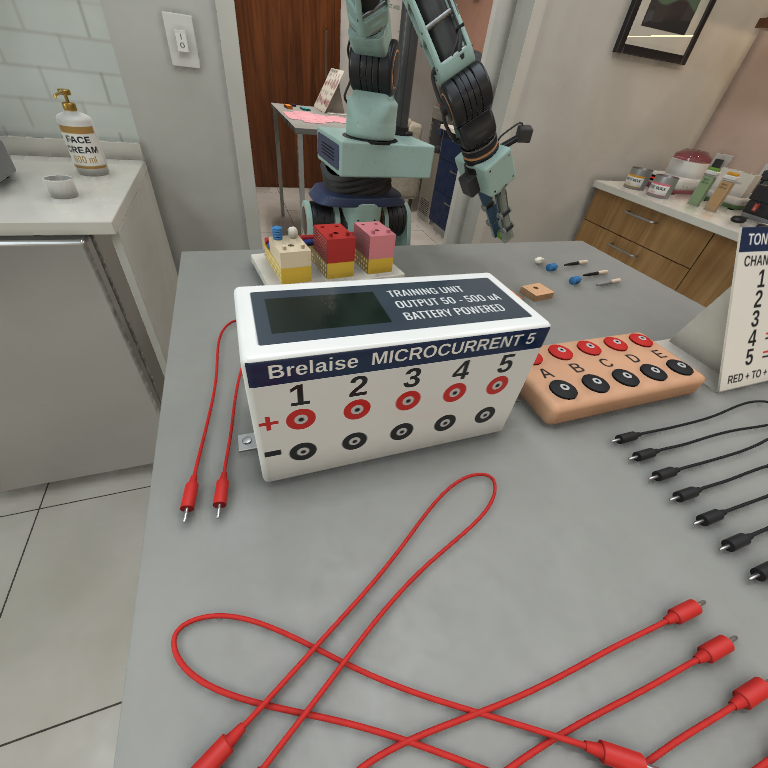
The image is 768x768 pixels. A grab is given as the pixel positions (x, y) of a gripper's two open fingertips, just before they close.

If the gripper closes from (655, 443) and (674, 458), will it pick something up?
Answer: Yes

